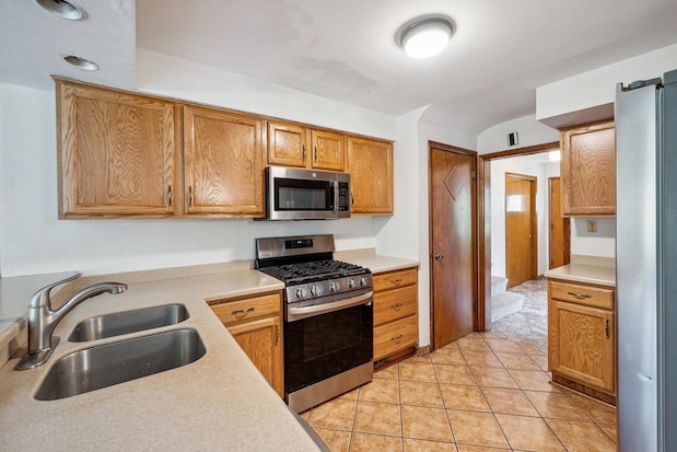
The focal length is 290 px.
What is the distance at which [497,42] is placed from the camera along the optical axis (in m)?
1.67

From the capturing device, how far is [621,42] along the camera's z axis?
1704 millimetres

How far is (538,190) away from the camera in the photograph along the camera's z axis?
5.51 meters

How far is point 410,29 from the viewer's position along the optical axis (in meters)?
1.53

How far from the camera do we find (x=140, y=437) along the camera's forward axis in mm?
613

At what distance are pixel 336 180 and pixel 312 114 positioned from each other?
0.57 meters

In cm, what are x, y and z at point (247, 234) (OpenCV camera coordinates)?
(-75, 7, 240)

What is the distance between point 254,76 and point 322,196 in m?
1.00

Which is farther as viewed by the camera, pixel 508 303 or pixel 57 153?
pixel 508 303

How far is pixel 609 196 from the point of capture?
84.0 inches

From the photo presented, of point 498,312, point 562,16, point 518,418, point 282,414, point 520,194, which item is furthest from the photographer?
point 520,194

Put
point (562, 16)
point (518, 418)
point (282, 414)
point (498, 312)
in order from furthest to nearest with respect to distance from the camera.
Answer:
point (498, 312)
point (518, 418)
point (562, 16)
point (282, 414)

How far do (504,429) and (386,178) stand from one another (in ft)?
7.00

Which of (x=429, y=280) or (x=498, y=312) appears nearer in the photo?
(x=429, y=280)

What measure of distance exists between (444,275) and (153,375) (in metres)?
2.72

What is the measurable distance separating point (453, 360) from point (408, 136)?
2.18 meters

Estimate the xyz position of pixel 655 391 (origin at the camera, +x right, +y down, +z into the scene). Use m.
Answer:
(1.18, 0.61, 1.07)

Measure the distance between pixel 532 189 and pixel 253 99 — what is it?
5.44 meters

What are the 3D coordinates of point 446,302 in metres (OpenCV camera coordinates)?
(1.14, 0.81, 3.05)

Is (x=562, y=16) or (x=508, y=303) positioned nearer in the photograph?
(x=562, y=16)

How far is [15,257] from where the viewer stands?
1.68 meters

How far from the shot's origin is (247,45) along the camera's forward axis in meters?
1.71

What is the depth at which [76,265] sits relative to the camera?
1.83m
